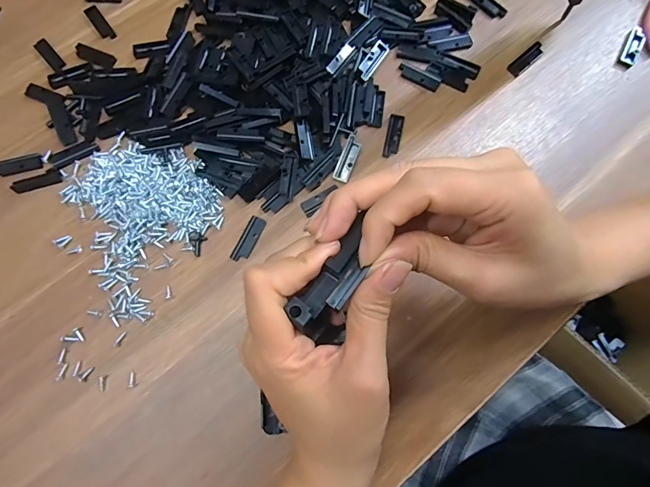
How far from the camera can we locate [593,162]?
29.9 centimetres

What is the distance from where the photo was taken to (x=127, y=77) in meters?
0.302

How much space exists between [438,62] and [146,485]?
37.4 centimetres

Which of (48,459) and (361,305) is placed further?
(48,459)

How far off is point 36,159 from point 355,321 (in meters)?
0.283

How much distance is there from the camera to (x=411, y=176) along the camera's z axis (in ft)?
0.493

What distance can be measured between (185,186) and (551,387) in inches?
17.49

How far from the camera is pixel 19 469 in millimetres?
234

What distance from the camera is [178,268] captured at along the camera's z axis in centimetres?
27.0

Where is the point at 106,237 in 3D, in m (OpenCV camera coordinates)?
(-0.161, -0.004, 0.271)

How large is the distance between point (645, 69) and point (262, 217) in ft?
1.105

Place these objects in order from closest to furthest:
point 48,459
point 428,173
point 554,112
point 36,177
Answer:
point 428,173, point 48,459, point 36,177, point 554,112

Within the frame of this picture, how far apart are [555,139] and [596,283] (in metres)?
0.164

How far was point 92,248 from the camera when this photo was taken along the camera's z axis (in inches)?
10.56

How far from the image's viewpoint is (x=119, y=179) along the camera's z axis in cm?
27.9

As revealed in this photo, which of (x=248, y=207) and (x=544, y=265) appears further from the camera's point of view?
(x=248, y=207)

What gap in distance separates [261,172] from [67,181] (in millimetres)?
149

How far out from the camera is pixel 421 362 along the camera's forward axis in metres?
0.263

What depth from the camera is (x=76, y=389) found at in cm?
24.7

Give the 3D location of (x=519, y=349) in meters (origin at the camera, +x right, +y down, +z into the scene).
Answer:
(0.135, 0.074, 0.268)

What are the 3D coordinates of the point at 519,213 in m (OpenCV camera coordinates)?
(0.076, -0.012, 0.150)

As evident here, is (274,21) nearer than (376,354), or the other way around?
(376,354)

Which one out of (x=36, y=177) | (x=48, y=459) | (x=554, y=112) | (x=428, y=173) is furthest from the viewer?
(x=554, y=112)
